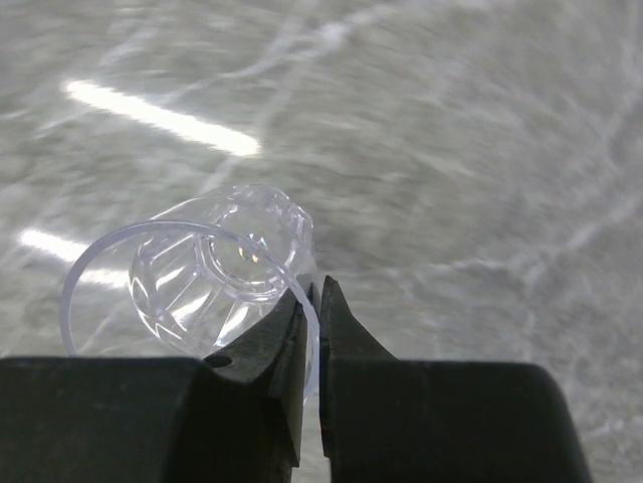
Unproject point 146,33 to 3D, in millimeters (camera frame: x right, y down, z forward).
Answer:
(-124, -139, 265)

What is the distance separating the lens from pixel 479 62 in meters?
0.267

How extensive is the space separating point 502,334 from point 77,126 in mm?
333

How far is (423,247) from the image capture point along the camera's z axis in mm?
278

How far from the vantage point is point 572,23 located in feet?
0.869

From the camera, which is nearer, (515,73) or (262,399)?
(262,399)

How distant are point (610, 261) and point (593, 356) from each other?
7.1 centimetres

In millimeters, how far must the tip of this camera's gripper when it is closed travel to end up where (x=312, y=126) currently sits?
154

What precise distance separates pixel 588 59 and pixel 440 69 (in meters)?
0.102

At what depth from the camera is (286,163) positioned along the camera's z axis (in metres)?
0.272

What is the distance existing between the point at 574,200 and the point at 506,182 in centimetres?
5.0

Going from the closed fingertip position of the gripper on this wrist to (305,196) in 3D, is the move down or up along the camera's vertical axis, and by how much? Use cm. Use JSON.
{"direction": "up", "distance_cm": 4.8}

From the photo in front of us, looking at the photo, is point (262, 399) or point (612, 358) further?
point (612, 358)

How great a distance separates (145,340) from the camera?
283 millimetres

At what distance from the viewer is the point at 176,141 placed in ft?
0.889

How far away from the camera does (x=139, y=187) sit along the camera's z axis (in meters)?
0.274

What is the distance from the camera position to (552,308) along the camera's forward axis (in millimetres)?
282

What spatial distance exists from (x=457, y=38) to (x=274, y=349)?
10.30 inches

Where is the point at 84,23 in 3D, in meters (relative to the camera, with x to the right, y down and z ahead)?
(-0.165, -0.145, 0.264)

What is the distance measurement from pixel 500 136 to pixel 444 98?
47 mm

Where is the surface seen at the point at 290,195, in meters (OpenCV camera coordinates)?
(-0.026, -0.030, 0.274)

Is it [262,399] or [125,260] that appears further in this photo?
[125,260]

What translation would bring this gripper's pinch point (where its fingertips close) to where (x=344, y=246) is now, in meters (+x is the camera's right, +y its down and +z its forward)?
(0.016, -0.014, 0.128)

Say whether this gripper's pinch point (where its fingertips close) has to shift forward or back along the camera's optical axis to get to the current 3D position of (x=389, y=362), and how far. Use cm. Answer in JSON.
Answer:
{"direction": "back", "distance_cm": 11.5}

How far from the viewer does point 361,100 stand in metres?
0.269
